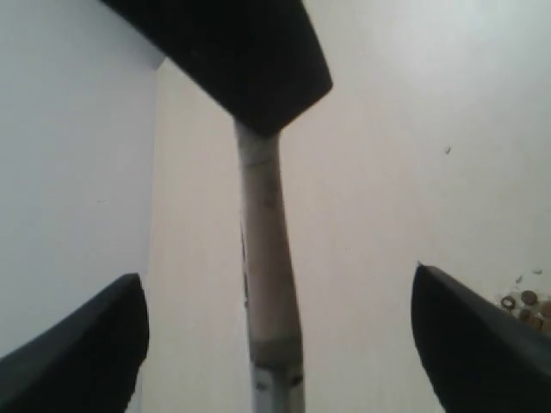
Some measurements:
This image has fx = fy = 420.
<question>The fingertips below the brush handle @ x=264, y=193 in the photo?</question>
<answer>yes</answer>
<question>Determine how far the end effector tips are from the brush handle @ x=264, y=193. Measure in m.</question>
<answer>around 0.037m</answer>
